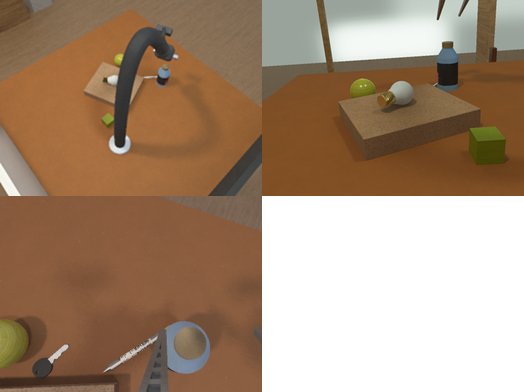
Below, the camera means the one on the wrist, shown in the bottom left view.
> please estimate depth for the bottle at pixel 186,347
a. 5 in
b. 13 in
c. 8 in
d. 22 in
c
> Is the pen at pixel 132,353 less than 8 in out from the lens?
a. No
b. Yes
a
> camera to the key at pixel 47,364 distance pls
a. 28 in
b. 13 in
b
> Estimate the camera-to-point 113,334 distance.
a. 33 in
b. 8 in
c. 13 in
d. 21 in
c
